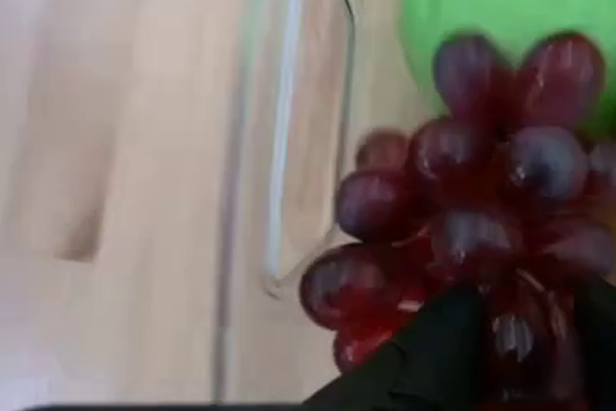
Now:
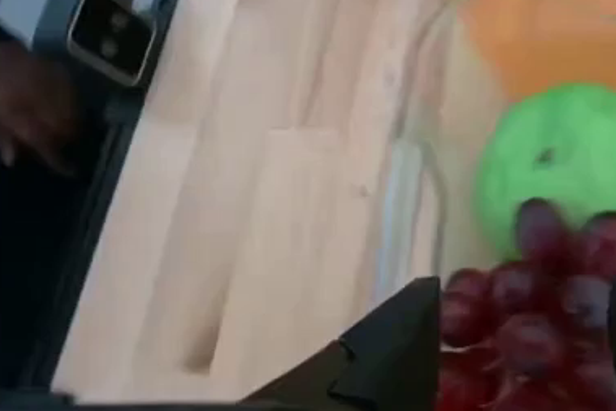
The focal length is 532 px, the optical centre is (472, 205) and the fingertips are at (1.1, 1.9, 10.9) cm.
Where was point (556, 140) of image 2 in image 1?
out of view
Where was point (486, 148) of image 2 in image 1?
out of view
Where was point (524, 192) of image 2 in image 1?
[463, 13]
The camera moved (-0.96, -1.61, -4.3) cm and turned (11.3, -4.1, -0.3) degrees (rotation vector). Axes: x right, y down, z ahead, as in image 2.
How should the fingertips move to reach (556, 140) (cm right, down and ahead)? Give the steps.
Match in image 1: out of view, so can't triangulate
Estimated depth ~ 17.1 cm
Right of the camera = (x - centre x) * depth / focal length = (556 - 472) * 17.1 / 532 = 2.7 cm
Down from the camera = (y - centre y) * depth / focal length = (140 - 205) * 17.1 / 532 = -2.1 cm
Offset = (right, down, depth) - fingertips = (2.7, -2.1, 17.1) - (1.1, 1.9, 10.9) = (1.6, -4.0, 6.2) cm
Between the fingers? no
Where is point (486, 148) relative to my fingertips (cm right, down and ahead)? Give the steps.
Match in image 1: out of view, so can't triangulate
Estimated depth ~ 18.6 cm
Right of the camera = (x - centre x) * depth / focal length = (486 - 472) * 18.6 / 532 = 0.5 cm
Down from the camera = (y - centre y) * depth / focal length = (148 - 205) * 18.6 / 532 = -2.0 cm
Offset = (right, down, depth) - fingertips = (0.5, -2.0, 18.6) - (1.1, 1.9, 10.9) = (-0.6, -3.9, 7.7) cm
Between the fingers? no
